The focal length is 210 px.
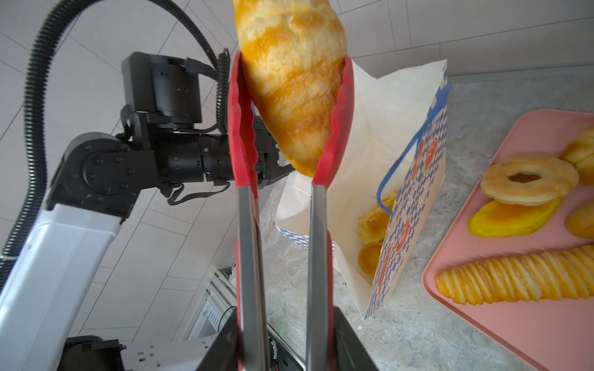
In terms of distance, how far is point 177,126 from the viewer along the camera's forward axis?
9.53 inches

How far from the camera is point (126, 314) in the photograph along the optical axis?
58.3 centimetres

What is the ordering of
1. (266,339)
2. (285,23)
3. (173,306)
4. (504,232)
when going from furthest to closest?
1. (173,306)
2. (504,232)
3. (285,23)
4. (266,339)

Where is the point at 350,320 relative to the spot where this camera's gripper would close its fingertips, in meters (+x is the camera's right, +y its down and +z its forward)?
(0.136, 0.198, 0.356)

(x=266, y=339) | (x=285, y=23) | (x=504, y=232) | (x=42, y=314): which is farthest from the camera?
(x=504, y=232)

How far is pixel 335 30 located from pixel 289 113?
1.85 inches

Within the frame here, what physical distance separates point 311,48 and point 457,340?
1.545ft

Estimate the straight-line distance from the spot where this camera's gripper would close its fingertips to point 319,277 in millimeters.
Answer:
29

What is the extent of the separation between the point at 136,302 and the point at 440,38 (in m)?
0.988

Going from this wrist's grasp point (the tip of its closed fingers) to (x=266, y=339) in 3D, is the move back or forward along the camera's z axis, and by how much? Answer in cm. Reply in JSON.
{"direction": "back", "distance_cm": 1.8}

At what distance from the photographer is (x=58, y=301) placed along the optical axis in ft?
0.626

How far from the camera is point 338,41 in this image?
0.110 m

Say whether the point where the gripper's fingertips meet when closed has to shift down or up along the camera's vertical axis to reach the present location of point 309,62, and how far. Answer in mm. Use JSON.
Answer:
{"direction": "up", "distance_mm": 115}

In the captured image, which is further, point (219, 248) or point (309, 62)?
point (219, 248)

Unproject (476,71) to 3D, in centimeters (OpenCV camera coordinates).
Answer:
(43.6, -27.1, 48.1)

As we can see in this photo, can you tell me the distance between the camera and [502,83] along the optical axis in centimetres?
43.8

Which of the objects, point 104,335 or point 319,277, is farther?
point 104,335

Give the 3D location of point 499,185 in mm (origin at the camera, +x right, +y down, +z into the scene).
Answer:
(356, -19, 348)

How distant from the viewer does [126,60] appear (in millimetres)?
214

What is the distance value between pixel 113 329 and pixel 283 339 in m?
0.470

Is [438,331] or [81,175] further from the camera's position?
[438,331]

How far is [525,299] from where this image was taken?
30.7 centimetres

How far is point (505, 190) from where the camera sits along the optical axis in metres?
0.337

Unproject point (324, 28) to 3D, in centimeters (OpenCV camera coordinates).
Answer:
(1.9, -8.1, 10.7)

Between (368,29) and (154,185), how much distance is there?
0.594m

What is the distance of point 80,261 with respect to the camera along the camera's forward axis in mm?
196

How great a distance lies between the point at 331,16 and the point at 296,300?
1.799 feet
